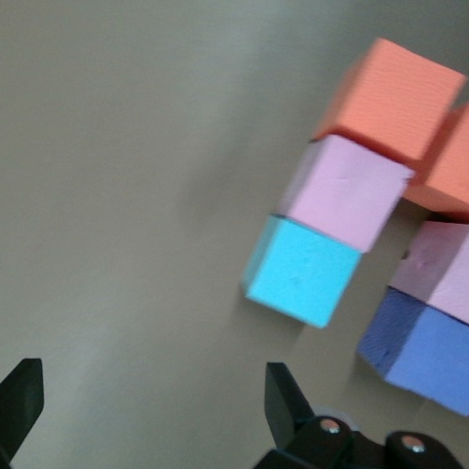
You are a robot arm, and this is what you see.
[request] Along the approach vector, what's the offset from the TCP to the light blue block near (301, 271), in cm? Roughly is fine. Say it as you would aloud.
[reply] ten centimetres
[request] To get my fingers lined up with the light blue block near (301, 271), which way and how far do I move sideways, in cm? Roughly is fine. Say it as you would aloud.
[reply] right by nine centimetres
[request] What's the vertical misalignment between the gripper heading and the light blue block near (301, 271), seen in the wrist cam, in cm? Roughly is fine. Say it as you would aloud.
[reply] up by three centimetres
